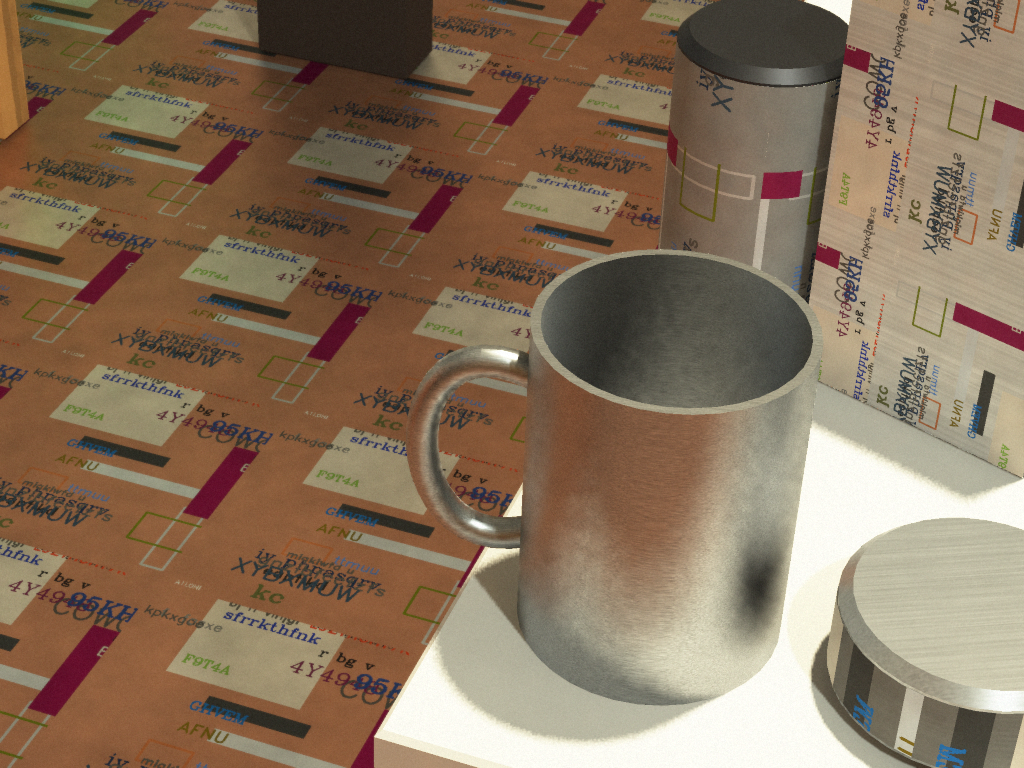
Query: camera to the mug at (644, 486) distance pls
Tell me briefly.
Result: The mug at (644, 486) sits about 0.56 metres away.
Query: Measure the straight-line distance from the spot at pixel (851, 304) to the mug at (644, 486). Tell me briefly.
Result: Just about 0.19 metres.
Query: Depth estimate for the spot at pixel (517, 389), please. Tell me briefly.
Result: Close to 2.14 metres.
